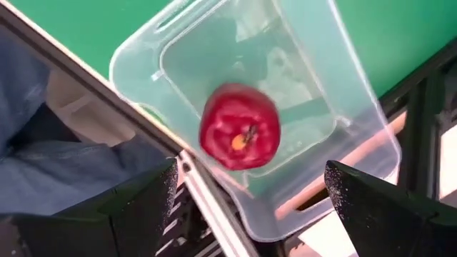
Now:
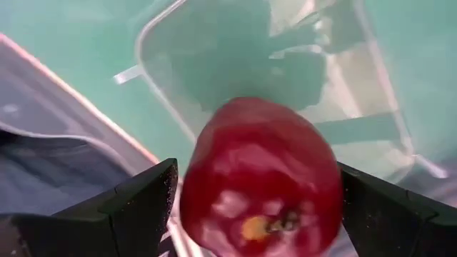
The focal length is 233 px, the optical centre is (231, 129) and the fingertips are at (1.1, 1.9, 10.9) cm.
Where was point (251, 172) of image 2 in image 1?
[233, 112]
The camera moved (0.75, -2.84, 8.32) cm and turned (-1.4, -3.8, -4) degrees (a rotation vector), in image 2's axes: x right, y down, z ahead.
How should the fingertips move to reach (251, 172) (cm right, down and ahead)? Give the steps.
Match in image 1: (233, 112)
Lens distortion: small
Corrected for the turn = (233, 112) rotated by (1.4, 3.8, 4) degrees = (250, 107)
Disparity in y = 107 - 172 = -65 px
Pixels from centre = 107 - 129 = -22 px
Depth = (focal length * move down - pixels from centre * move ahead) / disparity = (233 * (-2.84) - (-22) * 8.32) / (-65) = (-661.72 - (-183.04)) / (-65) = -478.68 / (-65) = 7.4 cm
Right of the camera = (x - centre x) * depth / focal length = (251 - 231) * 7.4 / 233 = 0.6 cm
Down from the camera = (y - centre y) * depth / focal length = (172 - 129) * 7.4 / 233 = 1.4 cm
From the fingertips = (right, down, depth) - fingertips = (0.6, 1.4, 7.4) - (1.1, 1.9, 10.9) = (-0.5, -0.5, -3.5) cm
Between the fingers? maybe
